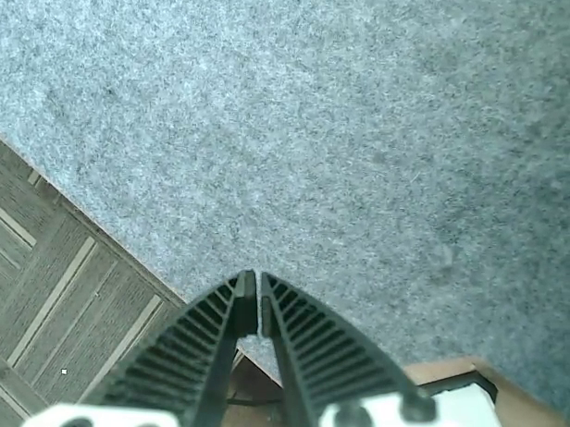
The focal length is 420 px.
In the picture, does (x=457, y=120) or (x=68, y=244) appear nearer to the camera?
(x=457, y=120)

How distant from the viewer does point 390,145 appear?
0.238 metres

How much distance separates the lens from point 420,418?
0.236ft

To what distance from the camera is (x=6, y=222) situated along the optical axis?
112.0cm

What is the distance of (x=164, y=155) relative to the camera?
270 mm

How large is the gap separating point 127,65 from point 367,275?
0.664ft

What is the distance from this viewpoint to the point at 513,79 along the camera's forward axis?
0.221 m

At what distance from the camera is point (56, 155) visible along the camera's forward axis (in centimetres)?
28.8

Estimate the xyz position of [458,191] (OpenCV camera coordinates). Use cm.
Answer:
(9.6, -1.2, 23.2)

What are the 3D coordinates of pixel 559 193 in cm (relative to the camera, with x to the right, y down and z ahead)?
(14.4, -1.0, 22.1)

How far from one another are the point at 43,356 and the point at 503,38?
1280 millimetres

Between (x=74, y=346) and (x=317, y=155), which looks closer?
(x=317, y=155)

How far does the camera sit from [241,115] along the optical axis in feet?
0.841

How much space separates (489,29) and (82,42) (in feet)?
0.811

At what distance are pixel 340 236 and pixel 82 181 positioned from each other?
179 mm

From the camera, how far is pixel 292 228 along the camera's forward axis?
256 millimetres

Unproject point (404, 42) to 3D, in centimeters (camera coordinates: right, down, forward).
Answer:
(6.6, -9.4, 23.1)

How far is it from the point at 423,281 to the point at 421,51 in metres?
0.128

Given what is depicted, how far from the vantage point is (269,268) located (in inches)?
10.30

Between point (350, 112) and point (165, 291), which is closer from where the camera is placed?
point (350, 112)

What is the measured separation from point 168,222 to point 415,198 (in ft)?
0.509

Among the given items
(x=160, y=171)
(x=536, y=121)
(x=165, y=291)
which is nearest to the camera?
(x=536, y=121)

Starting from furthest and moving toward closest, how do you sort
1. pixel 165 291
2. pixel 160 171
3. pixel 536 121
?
pixel 165 291 → pixel 160 171 → pixel 536 121
